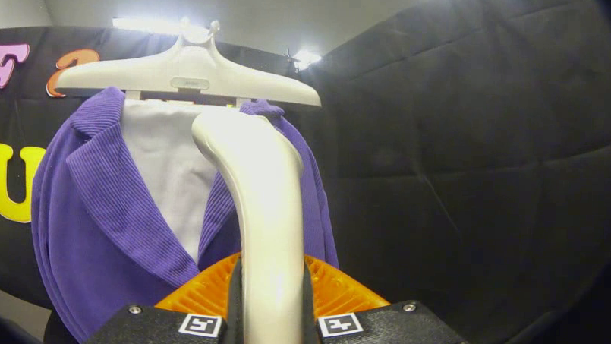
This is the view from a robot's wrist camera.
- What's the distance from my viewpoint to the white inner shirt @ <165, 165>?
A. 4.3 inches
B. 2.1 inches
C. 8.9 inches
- C
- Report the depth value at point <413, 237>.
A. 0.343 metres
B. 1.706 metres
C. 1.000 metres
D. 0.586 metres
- D
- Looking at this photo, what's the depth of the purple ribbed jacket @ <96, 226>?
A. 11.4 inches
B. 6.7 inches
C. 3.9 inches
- B
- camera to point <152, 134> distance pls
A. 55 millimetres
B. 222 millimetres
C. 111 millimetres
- B
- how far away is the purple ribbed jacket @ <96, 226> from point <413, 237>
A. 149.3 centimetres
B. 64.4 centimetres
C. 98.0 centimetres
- B
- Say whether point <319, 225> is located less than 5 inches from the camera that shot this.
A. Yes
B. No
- B
